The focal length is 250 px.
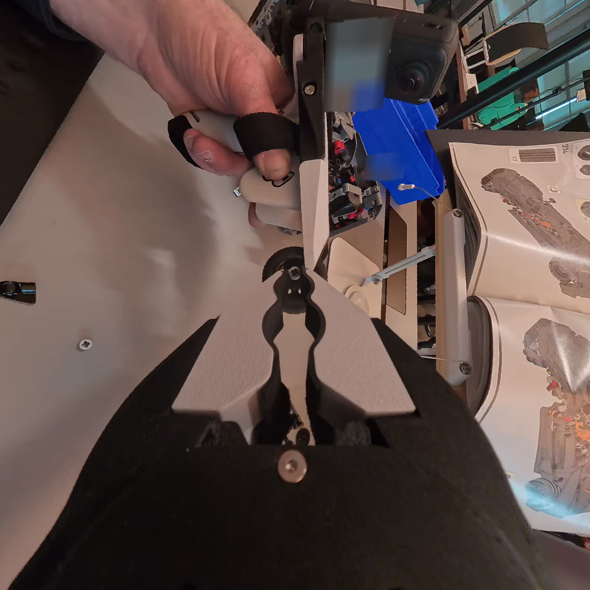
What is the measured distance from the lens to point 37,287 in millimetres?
175

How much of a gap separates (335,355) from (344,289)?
34.9 cm

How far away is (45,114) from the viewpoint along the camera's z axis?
179mm

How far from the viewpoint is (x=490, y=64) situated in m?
2.156

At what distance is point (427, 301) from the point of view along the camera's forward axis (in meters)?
2.128

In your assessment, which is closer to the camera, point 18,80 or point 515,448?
point 18,80

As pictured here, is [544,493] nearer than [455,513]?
No

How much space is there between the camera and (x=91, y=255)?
19.8 centimetres

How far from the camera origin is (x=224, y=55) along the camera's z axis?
0.144m

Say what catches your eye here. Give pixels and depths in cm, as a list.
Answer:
- open manual [526,239]: 27.4 cm
- tyre [277,261]: 16.2 cm
- partly built model [351,198]: 25.8 cm

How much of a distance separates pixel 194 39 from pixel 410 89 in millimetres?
148

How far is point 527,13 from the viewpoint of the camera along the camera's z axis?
450.1cm

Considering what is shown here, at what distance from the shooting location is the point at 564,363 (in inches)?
8.87

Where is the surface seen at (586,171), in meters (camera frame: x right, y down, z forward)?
(0.387, -0.163, 0.329)

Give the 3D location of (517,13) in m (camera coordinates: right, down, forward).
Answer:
(3.893, -4.944, 4.341)

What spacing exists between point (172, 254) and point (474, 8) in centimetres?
173.2

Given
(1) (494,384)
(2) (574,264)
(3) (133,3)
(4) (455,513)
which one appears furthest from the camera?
(2) (574,264)
